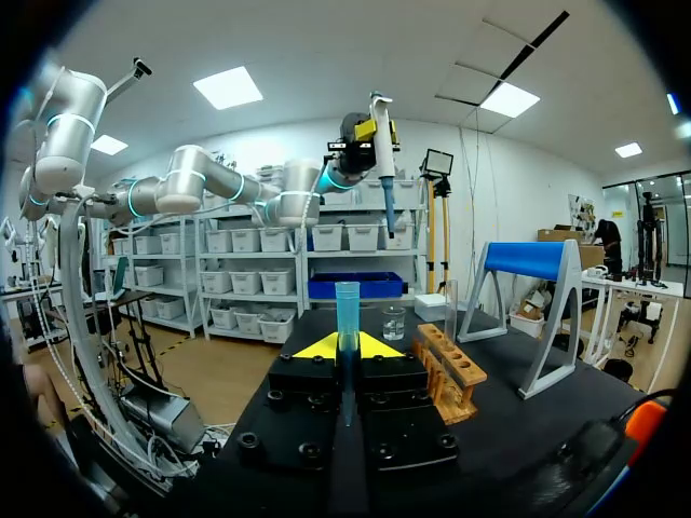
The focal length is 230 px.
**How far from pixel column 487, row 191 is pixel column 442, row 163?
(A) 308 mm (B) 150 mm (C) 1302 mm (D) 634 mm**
(C) 1302 mm

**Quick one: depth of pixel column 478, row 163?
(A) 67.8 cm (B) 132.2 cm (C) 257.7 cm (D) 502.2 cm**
(C) 257.7 cm

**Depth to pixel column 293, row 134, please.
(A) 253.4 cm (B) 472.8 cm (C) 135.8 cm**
(A) 253.4 cm

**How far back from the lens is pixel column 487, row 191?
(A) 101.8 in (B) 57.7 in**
(A) 101.8 in

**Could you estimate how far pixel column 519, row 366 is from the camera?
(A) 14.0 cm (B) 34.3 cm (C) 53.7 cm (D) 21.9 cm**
(B) 34.3 cm

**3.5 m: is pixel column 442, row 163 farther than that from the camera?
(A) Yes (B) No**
(B) No

